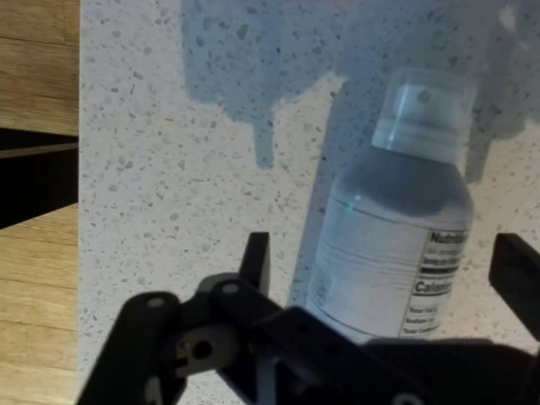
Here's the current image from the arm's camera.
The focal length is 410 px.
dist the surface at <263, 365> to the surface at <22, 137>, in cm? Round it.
~134 cm
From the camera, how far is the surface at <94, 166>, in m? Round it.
~0.21 m
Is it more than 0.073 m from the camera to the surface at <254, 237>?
yes
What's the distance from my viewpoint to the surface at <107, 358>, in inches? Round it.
~4 in
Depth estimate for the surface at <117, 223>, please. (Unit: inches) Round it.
~8 in
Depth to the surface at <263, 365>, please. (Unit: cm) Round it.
~10 cm
